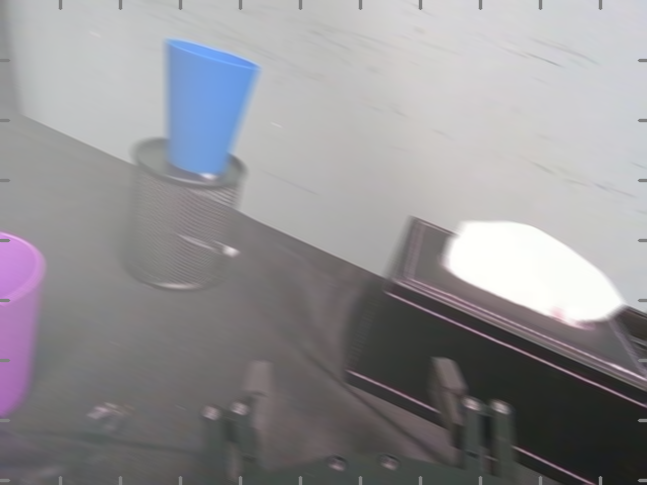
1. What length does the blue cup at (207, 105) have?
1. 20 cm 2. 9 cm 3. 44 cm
2.
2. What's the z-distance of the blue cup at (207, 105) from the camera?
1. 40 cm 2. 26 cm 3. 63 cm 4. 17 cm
2.
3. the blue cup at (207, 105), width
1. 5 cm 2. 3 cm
1.
